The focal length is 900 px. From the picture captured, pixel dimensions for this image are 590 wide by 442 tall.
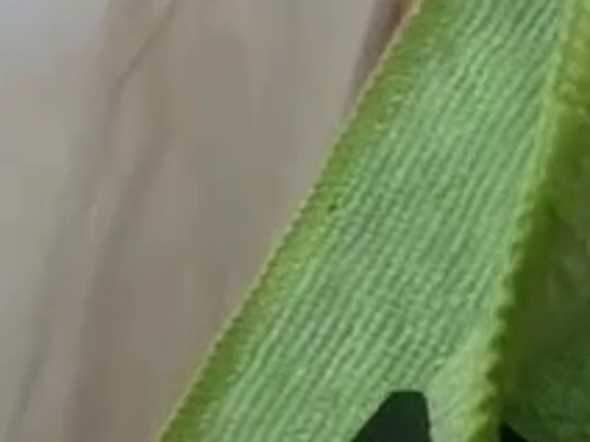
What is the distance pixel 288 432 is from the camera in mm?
123

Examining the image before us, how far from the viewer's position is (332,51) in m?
0.134

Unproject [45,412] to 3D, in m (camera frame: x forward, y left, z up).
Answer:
(0.138, 0.037, -0.029)

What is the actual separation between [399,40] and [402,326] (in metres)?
0.041

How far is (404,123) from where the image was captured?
4.96 inches

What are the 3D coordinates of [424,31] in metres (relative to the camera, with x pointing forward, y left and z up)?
(0.129, -0.019, 0.027)

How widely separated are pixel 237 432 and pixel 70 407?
2.8cm

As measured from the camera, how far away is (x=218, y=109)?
138 millimetres

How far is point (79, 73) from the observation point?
146mm

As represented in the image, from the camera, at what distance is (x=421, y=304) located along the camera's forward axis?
0.119 metres

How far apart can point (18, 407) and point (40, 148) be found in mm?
40

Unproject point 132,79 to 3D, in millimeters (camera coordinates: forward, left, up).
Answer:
(143, 25, 22)

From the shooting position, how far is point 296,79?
135 millimetres

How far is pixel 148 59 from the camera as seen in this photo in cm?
14.3

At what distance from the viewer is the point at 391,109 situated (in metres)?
0.128
